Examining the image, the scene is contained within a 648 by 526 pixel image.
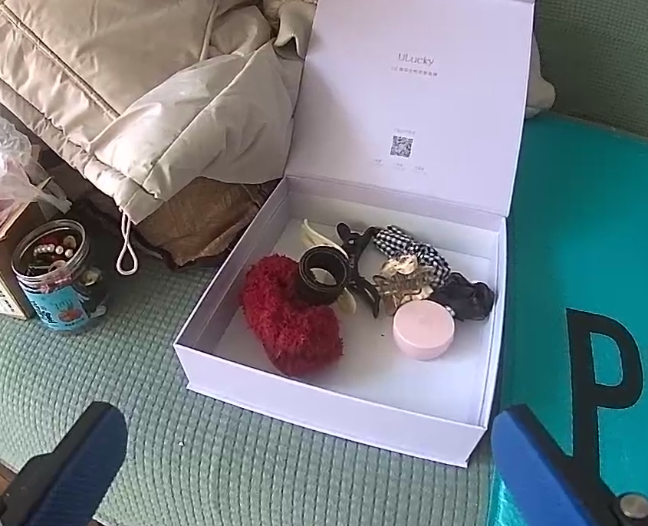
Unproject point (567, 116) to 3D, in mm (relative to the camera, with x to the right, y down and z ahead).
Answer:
(421, -253, 710)

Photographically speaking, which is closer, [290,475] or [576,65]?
[290,475]

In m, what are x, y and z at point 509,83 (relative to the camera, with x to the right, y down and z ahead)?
(0.180, -0.173, 0.410)

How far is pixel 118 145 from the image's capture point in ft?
1.156

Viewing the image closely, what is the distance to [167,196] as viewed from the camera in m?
0.358

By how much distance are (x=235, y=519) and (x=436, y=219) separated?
32.4 cm

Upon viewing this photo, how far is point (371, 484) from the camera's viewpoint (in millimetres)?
308

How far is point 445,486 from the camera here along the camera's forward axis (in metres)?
0.303

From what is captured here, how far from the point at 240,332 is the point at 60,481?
1.078 ft

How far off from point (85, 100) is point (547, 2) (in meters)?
0.689

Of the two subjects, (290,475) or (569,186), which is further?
(569,186)

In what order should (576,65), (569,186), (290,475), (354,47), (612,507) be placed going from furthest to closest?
(576,65)
(569,186)
(354,47)
(290,475)
(612,507)

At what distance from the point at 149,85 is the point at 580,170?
54.8 cm

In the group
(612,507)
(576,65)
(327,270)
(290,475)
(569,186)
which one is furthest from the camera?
(576,65)

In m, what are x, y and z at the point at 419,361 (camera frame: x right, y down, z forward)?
(0.078, 0.081, 0.377)

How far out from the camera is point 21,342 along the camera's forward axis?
38.9cm

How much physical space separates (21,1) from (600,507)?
0.505 m

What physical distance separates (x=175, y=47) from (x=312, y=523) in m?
0.420

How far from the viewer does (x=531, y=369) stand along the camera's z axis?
36.6cm

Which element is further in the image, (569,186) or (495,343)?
(569,186)

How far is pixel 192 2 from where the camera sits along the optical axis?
15.47 inches

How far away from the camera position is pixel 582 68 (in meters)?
0.672

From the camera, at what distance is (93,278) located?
0.400 metres
